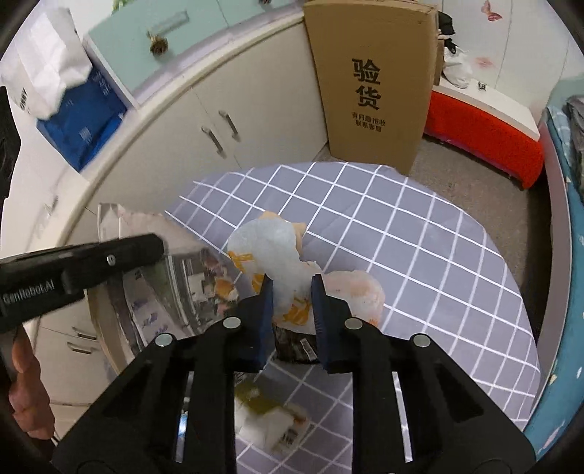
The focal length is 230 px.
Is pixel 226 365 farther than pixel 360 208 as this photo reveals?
No

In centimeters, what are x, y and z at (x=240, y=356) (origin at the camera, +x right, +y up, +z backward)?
(-1.7, -4.3, -6.2)

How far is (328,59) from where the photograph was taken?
0.670 meters

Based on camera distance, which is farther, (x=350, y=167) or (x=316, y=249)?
(x=350, y=167)

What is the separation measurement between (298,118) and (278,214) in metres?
0.730

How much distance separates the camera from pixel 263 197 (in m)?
0.271

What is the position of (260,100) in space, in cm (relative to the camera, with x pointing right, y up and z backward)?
(-10.5, 40.1, -64.0)

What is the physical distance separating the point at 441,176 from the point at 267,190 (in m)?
1.099

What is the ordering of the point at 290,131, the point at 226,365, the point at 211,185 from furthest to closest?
the point at 290,131
the point at 211,185
the point at 226,365

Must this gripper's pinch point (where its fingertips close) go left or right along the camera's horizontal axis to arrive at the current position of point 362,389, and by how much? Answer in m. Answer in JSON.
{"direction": "right", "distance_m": 0.017}

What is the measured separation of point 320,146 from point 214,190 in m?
0.923

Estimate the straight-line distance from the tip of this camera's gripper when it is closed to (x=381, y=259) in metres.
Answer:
0.113

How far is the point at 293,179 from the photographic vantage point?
0.274 meters

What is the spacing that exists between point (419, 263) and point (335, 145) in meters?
1.013

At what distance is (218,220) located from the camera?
0.272m

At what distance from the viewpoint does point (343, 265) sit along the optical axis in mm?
212

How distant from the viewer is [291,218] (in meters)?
0.249

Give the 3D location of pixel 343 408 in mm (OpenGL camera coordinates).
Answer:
(45, -165, -147)

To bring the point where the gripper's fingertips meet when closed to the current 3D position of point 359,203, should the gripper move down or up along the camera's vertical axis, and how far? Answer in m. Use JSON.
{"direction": "up", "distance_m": 0.059}

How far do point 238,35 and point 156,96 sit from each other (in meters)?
0.357

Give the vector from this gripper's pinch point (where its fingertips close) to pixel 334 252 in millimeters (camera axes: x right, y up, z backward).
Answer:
(39, 9, -91)

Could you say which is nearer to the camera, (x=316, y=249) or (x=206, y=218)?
(x=316, y=249)

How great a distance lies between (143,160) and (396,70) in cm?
80.0

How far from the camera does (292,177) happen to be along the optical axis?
274 millimetres

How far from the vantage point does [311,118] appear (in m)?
0.926

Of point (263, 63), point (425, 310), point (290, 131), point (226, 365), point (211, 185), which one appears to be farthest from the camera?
point (290, 131)

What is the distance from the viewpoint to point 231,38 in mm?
521
